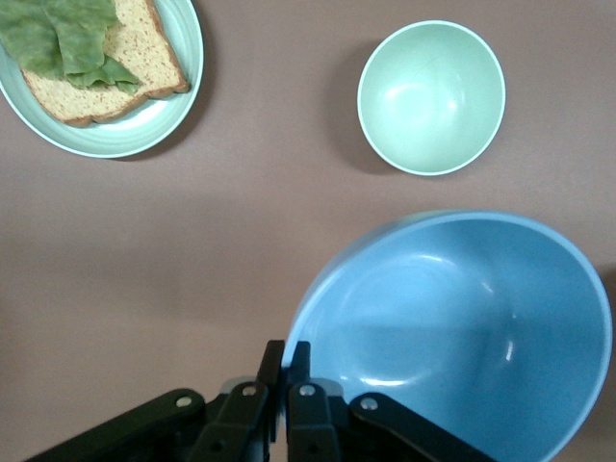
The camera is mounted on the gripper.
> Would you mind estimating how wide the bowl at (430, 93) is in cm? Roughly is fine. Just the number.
13
